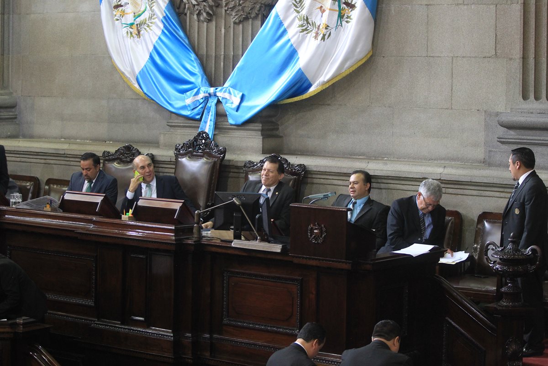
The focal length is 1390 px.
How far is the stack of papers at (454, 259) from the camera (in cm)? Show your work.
Edges: (439, 260), (468, 256)
Actual size across the line of sight ~ 20.8 cm
Size in the image = sqrt((468 - 439)**2 + (260 - 256)**2) = 29 px
Depth = focal length * actual size / size in the image = 1390 * 20.8 / 29 = 997.0 cm
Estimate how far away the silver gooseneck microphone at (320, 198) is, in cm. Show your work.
Edges: (301, 201), (336, 193)
Actual size across the line of sight ~ 21.9 cm
Size in the image = sqrt((336 - 301)**2 + (201 - 193)**2) = 36 px
Depth = focal length * actual size / size in the image = 1390 * 21.9 / 36 = 845.6 cm
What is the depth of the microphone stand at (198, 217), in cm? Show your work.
Edges: (193, 238), (238, 199)
Actual size across the line of sight ~ 37.5 cm
Size in the image = sqrt((238 - 193)**2 + (238 - 199)**2) = 60 px
Depth = focal length * actual size / size in the image = 1390 * 37.5 / 60 = 868.8 cm
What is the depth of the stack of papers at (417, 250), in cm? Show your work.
Edges: (392, 252), (437, 246)
Actual size across the line of sight ~ 27.9 cm
Size in the image = sqrt((437 - 392)**2 + (252 - 246)**2) = 45 px
Depth = focal length * actual size / size in the image = 1390 * 27.9 / 45 = 861.8 cm
